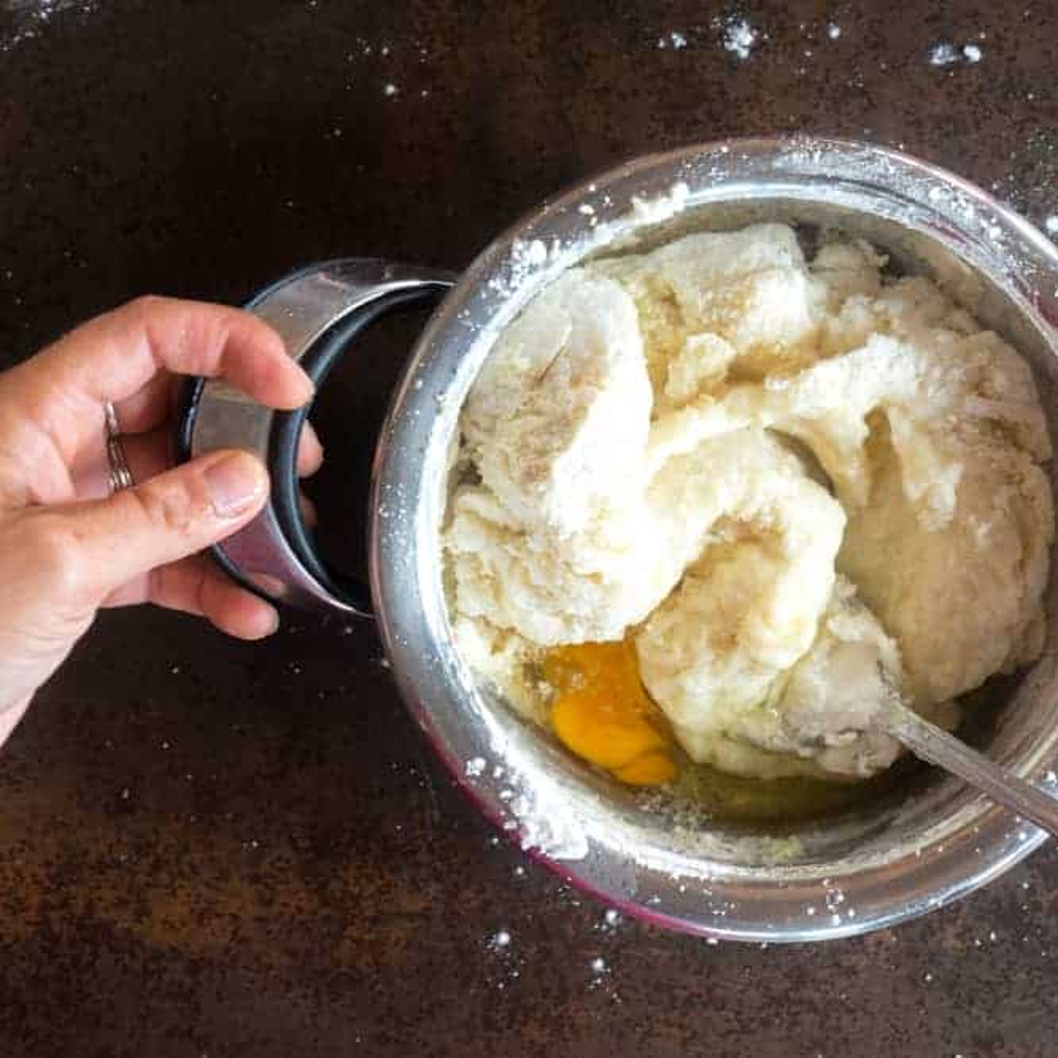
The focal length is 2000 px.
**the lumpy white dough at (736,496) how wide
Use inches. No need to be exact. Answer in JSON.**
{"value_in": 6}

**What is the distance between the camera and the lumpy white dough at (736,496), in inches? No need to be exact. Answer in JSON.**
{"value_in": 20}

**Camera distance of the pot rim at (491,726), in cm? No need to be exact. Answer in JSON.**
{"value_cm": 50}

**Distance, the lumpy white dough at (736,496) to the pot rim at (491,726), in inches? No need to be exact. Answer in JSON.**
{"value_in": 3}

